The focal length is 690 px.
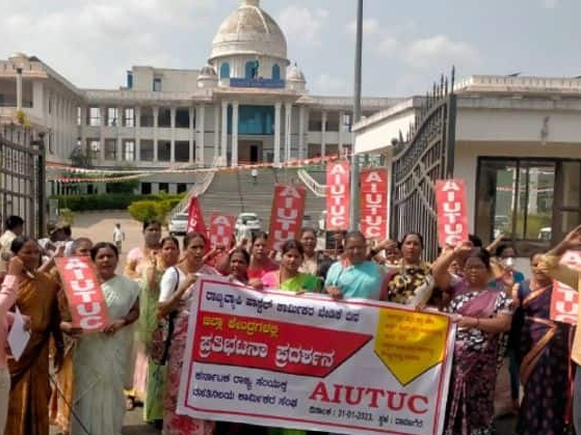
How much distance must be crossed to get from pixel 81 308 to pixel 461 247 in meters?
2.36

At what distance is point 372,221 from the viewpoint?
26.4 feet

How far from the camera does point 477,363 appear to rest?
4238 mm

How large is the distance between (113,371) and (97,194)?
3105 cm

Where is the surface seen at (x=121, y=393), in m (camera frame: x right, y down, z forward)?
(-1.07, 1.11, 4.27)

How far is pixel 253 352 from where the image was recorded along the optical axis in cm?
424

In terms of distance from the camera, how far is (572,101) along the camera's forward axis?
32.1ft

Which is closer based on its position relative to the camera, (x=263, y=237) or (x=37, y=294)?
(x=37, y=294)

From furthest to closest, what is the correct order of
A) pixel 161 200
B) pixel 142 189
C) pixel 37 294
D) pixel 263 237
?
pixel 142 189
pixel 161 200
pixel 263 237
pixel 37 294

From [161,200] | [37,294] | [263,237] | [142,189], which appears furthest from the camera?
[142,189]

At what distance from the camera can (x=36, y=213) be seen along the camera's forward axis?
27.1 ft

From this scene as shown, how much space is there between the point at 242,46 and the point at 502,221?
40.1 metres

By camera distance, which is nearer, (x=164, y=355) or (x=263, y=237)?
(x=164, y=355)

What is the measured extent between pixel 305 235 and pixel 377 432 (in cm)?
238

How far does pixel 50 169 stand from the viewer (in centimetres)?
2854

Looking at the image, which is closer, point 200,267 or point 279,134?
point 200,267

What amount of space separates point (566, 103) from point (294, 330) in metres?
7.01

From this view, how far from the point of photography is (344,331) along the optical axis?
4.24 m

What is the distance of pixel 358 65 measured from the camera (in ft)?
35.4

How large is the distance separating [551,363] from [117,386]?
8.79 feet

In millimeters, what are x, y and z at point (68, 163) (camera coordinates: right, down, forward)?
(-13451, -3273, 40780)

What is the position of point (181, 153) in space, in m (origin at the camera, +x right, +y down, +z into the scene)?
(-7.78, -4.60, 48.54)

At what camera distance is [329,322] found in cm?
425
